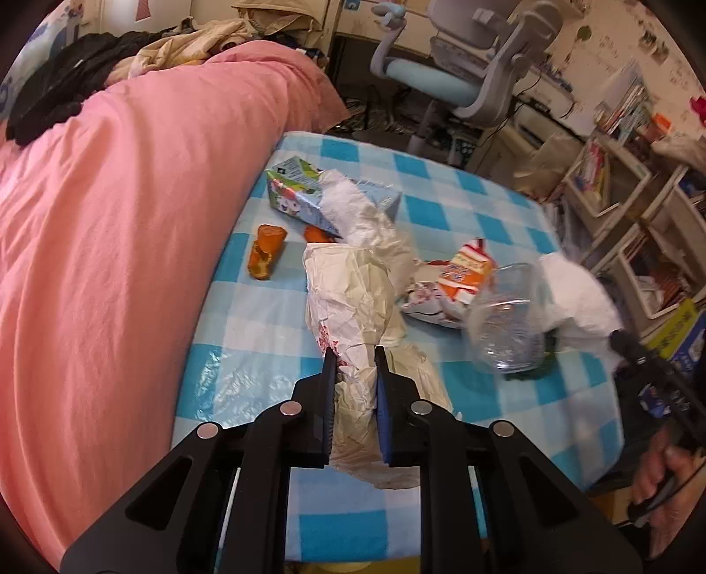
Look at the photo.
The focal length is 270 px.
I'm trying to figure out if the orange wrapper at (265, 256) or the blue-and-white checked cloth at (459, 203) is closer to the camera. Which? the orange wrapper
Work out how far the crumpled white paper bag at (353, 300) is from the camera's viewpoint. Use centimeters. approx. 10.7 centimeters
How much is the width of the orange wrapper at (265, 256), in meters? approx. 0.022 meters
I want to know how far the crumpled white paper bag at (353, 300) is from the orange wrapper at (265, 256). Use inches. approx. 5.0 inches
